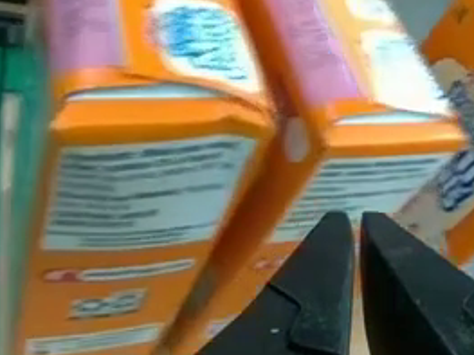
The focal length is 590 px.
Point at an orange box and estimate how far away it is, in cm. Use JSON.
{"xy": [159, 130], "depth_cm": 10.2}
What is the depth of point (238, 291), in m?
0.17
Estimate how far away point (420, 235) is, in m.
0.22
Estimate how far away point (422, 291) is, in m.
0.07
